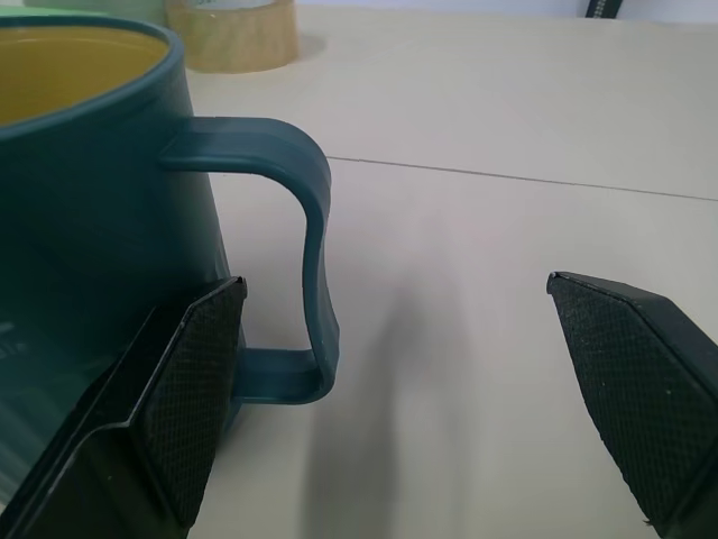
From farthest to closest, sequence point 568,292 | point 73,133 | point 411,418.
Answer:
point 411,418 > point 568,292 > point 73,133

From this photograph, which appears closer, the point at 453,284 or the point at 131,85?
the point at 131,85

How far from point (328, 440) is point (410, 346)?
4.5cm

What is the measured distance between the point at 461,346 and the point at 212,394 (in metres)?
0.101

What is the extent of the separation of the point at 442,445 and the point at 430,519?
0.82 inches

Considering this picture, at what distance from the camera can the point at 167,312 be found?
0.074 meters

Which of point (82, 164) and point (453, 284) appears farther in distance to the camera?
point (453, 284)

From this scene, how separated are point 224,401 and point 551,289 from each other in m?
0.074

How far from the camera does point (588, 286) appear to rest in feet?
0.283

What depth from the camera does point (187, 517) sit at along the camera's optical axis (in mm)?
66

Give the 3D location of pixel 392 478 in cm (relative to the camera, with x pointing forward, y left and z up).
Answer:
(12.2, -1.1, -5.8)

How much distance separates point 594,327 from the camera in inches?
3.24

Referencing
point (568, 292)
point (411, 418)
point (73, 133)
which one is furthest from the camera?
point (411, 418)

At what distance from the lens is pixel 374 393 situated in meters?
0.142

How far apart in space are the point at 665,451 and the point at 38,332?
0.320ft

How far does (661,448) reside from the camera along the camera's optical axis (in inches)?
2.52

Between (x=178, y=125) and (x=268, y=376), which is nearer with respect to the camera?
(x=178, y=125)

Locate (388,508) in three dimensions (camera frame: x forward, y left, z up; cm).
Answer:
(11.6, -0.9, -6.3)

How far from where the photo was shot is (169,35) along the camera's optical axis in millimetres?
85

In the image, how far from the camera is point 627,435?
0.236ft

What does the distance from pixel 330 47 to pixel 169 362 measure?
1.410 feet

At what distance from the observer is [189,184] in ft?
0.266

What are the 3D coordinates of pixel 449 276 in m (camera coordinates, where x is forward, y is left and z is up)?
(0.183, -0.040, -0.003)
